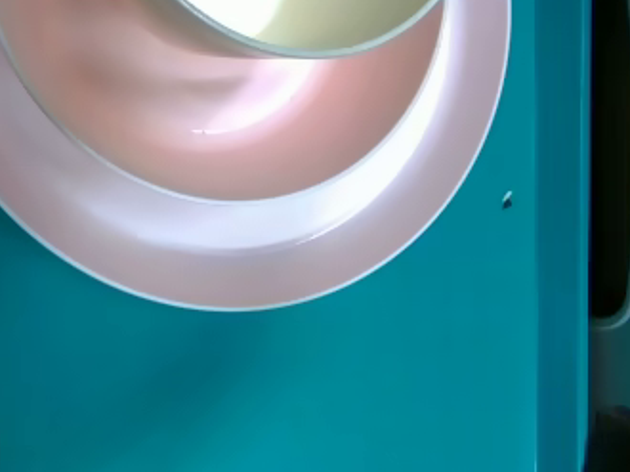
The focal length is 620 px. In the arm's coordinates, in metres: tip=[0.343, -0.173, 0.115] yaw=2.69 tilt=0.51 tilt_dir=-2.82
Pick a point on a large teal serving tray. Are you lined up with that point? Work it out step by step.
Large teal serving tray: at (352, 421)
Going straight down, the gripper lands at: (164, 285)
Offset right in the image ≈ 0.076 m
Offset up in the image ≈ -0.064 m
Image right, in the arm's axes = (cos(yaw), sin(yaw)) = (cos(2.69), sin(2.69)) = (-0.900, 0.436)
Image up, in the arm's axes = (-sin(yaw), cos(yaw)) = (-0.436, -0.900)
Move = offset right × image right + offset up × image up = 0.076 × (-0.900, 0.436) + (-0.064) × (-0.436, -0.900) = (-0.040, 0.091) m
Target = tip + move = (0.343, -0.173) + (-0.040, 0.091) = (0.303, -0.082) m
Distance to move = √((-0.040)² + 0.091²) = 0.099 m
Lined up (within 0.02 m)? 0.099 ≥ 0.02, so no
